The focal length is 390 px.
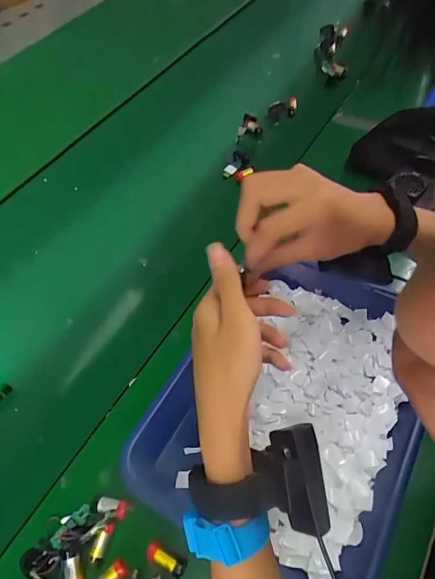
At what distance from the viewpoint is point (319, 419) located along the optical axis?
418 millimetres

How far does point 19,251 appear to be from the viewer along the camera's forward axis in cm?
71.6

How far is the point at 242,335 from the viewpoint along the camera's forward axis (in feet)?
0.912

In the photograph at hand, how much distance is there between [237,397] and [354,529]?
0.198 meters

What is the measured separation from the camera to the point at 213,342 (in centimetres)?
27.7

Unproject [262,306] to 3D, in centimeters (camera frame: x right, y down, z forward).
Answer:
(4.0, 1.5, 34.4)

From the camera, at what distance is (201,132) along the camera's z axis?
1.253 meters

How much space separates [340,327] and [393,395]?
100 millimetres

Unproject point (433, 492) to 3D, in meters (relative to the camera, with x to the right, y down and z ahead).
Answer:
(0.212, 0.201, 0.383)

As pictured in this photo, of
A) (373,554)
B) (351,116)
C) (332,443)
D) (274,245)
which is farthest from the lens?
(351,116)

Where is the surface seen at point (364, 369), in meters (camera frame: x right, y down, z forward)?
(0.169, 0.092, 0.448)

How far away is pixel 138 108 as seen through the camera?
0.922 m

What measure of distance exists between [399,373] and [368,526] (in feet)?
1.078

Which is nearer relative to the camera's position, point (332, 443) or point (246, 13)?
point (332, 443)

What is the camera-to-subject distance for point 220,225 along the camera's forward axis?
88.4 cm

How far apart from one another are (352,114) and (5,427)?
85.9cm

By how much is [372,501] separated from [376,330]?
0.193 meters

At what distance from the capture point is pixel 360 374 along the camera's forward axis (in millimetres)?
445

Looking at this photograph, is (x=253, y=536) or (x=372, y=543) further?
(x=372, y=543)

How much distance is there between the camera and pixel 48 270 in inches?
30.43

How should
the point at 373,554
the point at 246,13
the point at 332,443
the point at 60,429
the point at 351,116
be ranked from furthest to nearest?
the point at 246,13, the point at 351,116, the point at 60,429, the point at 332,443, the point at 373,554

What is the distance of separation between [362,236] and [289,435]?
0.559 feet
